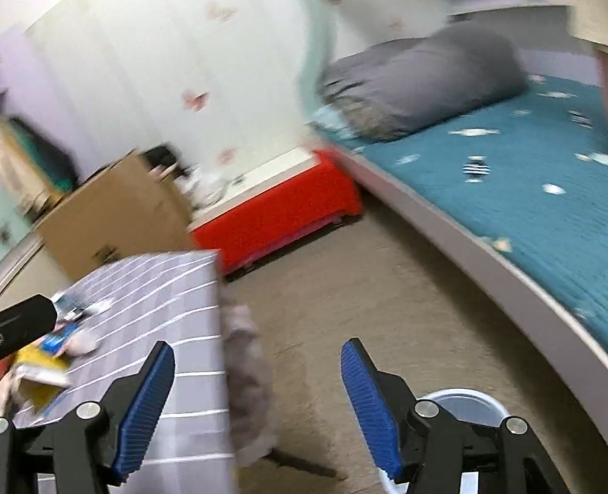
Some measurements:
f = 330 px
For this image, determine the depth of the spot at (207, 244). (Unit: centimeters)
149.9 centimeters.
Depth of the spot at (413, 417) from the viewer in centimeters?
7.5 centimeters.
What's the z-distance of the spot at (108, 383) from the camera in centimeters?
22.4 centimeters.
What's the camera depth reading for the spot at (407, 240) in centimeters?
137.6 centimeters.
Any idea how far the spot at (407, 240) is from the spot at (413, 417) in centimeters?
136.9 centimeters.
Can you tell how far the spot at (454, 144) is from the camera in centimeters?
96.9 centimeters.
